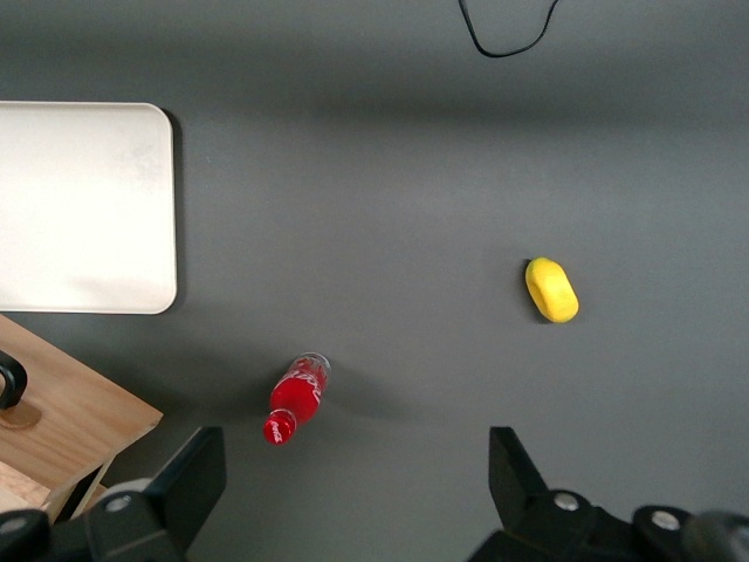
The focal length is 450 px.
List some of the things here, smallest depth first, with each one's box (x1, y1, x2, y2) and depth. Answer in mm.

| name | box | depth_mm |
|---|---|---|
| wooden box | [0, 316, 162, 520] | 318 |
| red soda bottle | [263, 352, 330, 445] | 470 |
| yellow object | [525, 256, 579, 323] | 541 |
| white tray | [0, 102, 177, 314] | 585 |

